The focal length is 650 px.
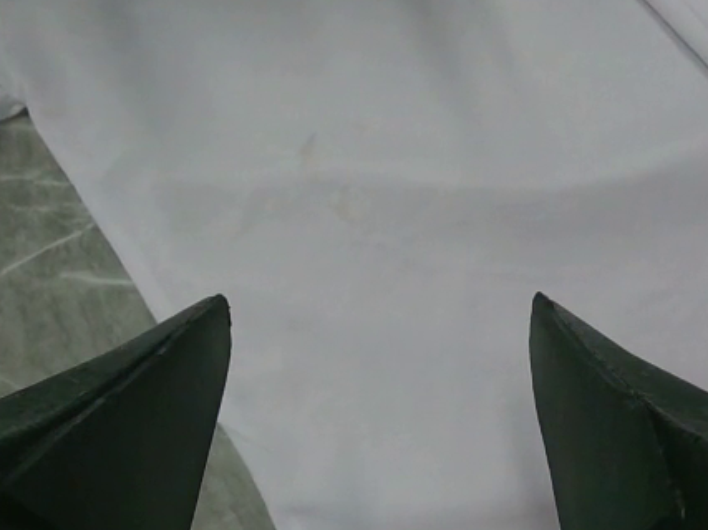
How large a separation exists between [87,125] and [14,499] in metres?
0.32

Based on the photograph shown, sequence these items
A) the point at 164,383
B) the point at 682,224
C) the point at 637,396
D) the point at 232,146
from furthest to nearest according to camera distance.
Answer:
the point at 232,146 → the point at 682,224 → the point at 164,383 → the point at 637,396

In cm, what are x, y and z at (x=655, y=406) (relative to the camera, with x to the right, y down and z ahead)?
(3.9, 1.8, 8.3)

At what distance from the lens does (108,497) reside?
92mm

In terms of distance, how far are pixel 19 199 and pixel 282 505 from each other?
215mm

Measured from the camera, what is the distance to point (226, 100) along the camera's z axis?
0.34m

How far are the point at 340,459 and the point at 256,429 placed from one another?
4.3 centimetres

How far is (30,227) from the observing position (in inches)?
14.11

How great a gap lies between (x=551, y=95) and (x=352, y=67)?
100 millimetres

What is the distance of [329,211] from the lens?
32.4cm

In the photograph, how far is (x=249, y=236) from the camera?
0.33 m

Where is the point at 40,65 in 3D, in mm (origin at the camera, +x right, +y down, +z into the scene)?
(-175, -112, 369)

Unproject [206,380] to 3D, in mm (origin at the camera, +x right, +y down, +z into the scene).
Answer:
(-29, 23, 134)

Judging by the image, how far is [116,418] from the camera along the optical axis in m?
0.09

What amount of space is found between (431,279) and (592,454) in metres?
0.21

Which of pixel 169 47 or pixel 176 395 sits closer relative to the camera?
pixel 176 395

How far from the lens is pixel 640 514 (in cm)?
7.8

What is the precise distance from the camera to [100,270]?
1.138ft

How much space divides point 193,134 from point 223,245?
0.06 m

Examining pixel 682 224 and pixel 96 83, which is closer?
pixel 682 224

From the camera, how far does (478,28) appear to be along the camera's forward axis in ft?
1.04

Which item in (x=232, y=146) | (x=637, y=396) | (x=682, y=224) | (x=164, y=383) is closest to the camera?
(x=637, y=396)

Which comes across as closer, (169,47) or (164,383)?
(164,383)
